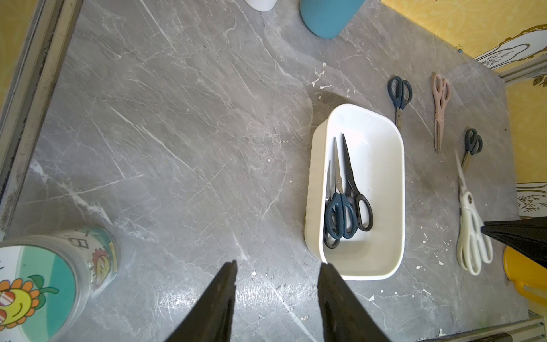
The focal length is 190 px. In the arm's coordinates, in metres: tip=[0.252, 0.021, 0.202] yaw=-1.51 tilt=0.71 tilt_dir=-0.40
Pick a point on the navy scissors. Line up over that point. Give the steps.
Navy scissors: pixel (339, 203)
Where the gripper would land: (226, 224)
Gap right in the image ≈ 0.185 m
Gap up in the image ≈ 0.026 m
Image right, in the arm's axes = (cos(yaw), sin(yaw)) = (cos(-1.51), sin(-1.51)) = (0.061, -0.998)
Image up, in the arm's axes = (-sin(yaw), cos(yaw)) = (0.998, 0.061)
Move = gap right · image right + gap up · image up = 0.185 · (0.061, -0.998) + 0.026 · (0.998, 0.061) = (0.037, -0.183) m
Goal = tip + move = (0.252, 0.021) + (0.037, -0.183) = (0.289, -0.162) m
Length of the move = √(0.037² + (-0.183)²) = 0.187 m
Lined up to begin with (within 0.02 m)? 0.187 ≥ 0.02, so no
